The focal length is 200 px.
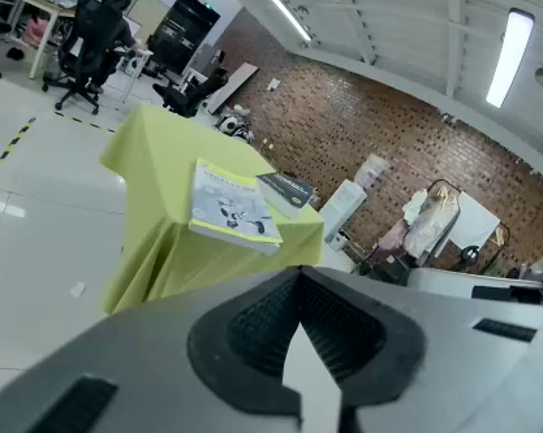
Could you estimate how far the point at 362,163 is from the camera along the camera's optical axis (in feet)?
8.828

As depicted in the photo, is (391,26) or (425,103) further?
(425,103)

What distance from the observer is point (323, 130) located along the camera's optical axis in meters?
3.135

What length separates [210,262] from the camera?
1.627ft

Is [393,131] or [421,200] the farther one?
[393,131]

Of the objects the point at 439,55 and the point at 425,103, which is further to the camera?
the point at 425,103

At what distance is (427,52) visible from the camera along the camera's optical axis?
158.7 cm

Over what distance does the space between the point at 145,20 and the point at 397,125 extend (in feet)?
19.208

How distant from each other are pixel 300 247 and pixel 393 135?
8.470ft

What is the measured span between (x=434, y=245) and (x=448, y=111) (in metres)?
1.985

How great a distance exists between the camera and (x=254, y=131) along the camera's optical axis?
4150 mm

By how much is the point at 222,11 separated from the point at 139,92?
148.39 inches

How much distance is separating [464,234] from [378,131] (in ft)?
6.164

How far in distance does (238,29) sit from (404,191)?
6476 mm

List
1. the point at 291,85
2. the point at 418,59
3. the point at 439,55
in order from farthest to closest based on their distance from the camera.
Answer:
the point at 291,85 > the point at 418,59 > the point at 439,55

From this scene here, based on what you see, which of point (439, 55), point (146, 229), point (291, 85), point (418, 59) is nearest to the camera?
point (146, 229)

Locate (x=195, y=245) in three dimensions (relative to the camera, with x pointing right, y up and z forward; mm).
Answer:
(-154, -61, 405)

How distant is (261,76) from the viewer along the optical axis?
4.246 meters

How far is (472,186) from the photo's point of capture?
5.762 feet

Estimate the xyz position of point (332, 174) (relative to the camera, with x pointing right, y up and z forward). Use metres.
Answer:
(0.973, 0.647, 2.985)

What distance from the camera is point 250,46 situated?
464.9cm

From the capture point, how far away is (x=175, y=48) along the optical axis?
4.040m

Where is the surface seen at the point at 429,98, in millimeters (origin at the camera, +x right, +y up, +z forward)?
(2351, 1677, 2033)
